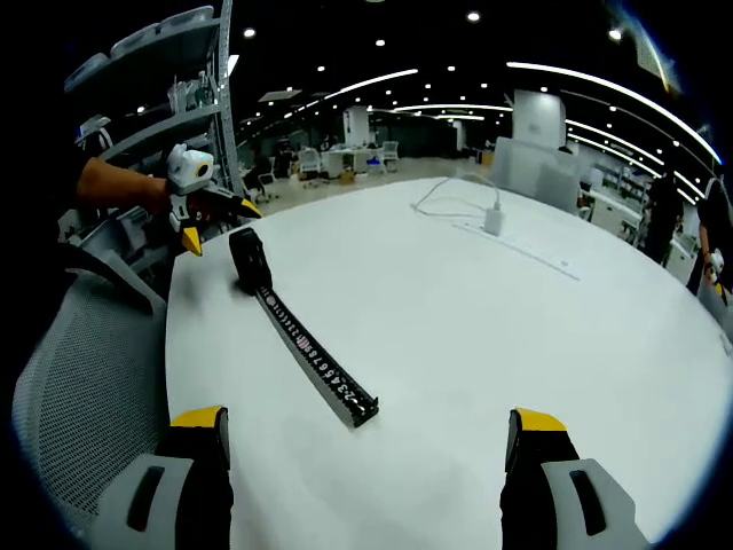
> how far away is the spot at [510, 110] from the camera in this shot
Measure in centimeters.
347 cm.
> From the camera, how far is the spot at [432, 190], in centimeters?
75 cm.
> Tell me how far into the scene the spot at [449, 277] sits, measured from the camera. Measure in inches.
13 in.
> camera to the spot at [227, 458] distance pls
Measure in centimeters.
6 cm.
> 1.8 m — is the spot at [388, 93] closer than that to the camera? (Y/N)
N.
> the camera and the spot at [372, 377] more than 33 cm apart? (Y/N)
N.
